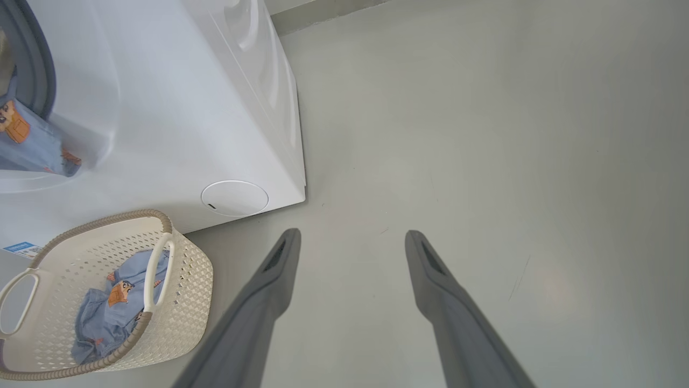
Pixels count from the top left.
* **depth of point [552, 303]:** 30.6 centimeters
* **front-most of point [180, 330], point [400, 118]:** point [180, 330]
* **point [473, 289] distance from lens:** 33.7 centimeters
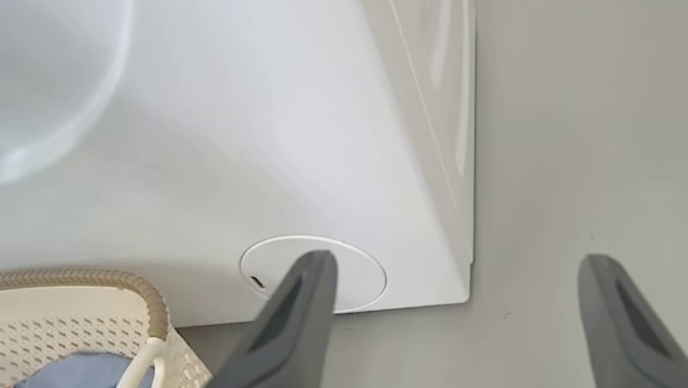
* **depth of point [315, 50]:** 28.8 centimeters
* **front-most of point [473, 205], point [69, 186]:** point [69, 186]
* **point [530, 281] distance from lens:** 46.7 centimeters
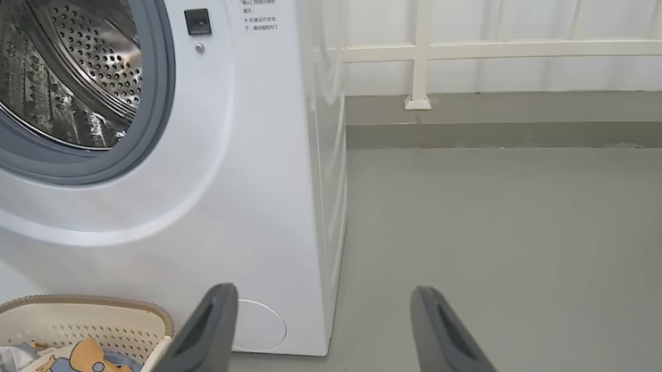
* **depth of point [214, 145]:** 44.4 centimeters
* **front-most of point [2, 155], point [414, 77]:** point [2, 155]
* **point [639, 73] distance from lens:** 124.5 centimeters
